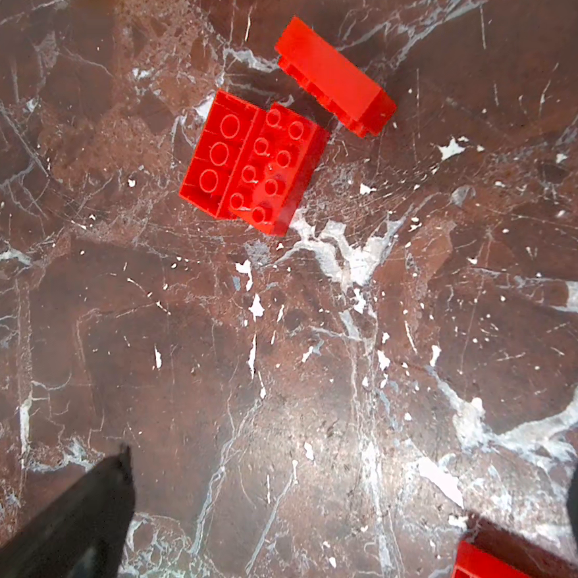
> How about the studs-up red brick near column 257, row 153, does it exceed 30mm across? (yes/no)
Yes
